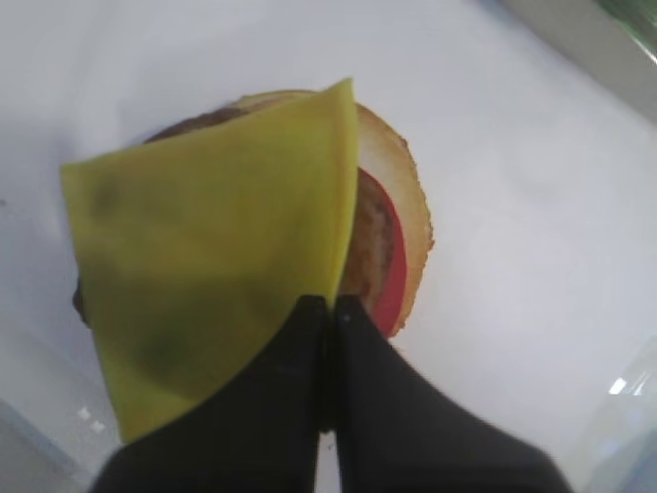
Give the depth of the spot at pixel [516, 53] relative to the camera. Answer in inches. 7.5 inches
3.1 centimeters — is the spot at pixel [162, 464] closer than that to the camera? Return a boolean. false
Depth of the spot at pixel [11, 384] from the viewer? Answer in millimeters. 176 millimeters
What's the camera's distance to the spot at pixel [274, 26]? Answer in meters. 0.185 meters
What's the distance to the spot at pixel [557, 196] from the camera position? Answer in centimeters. 19.1 centimeters
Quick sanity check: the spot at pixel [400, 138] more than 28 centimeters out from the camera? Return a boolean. false
